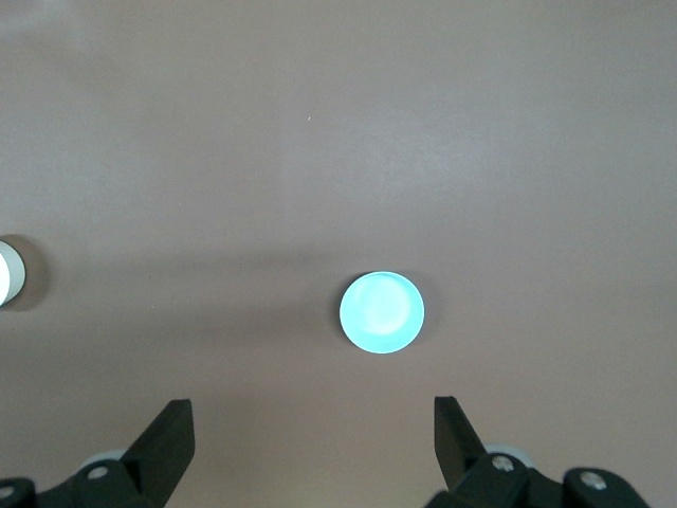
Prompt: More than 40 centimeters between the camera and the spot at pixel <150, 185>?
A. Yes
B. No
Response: A

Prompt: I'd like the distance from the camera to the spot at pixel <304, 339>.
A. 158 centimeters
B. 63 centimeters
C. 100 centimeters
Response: B

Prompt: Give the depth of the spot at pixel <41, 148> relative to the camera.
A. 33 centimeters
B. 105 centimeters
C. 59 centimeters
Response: C

